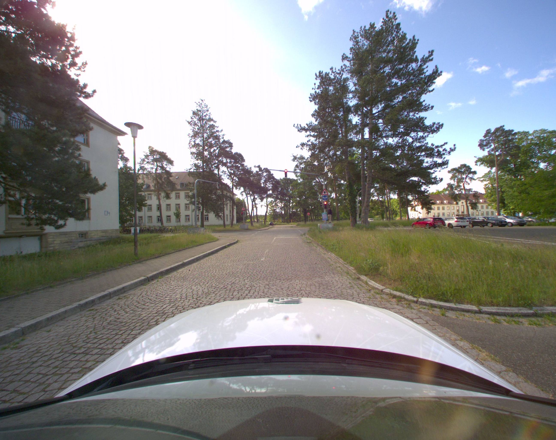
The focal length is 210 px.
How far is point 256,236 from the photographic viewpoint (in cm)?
2274

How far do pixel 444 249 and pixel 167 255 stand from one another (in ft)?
35.5

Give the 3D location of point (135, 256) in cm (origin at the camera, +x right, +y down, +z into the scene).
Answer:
(-578, 147, 823)

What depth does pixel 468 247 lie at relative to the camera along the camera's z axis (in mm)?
5485

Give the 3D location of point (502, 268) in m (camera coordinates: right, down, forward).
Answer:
(4.75, 1.06, 4.49)

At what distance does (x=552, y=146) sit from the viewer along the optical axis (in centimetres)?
2154

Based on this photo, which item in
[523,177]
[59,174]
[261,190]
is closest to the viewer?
[59,174]

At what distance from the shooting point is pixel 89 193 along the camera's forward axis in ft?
32.5

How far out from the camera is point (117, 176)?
23641 mm

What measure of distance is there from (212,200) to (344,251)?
119ft

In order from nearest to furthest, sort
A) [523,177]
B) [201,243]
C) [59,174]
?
[59,174], [201,243], [523,177]

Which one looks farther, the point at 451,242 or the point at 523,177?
the point at 523,177

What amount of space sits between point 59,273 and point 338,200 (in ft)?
137

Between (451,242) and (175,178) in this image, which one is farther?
(175,178)

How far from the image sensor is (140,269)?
675cm

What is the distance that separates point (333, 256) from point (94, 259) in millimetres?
8926

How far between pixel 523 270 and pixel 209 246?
12638 mm

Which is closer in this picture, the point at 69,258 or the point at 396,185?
the point at 69,258

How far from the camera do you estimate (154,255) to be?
9.19m

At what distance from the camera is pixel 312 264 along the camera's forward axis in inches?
294

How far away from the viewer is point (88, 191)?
1006cm

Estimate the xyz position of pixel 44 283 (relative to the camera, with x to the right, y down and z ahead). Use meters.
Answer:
(-5.76, 1.55, 5.05)

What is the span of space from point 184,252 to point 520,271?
1174 cm
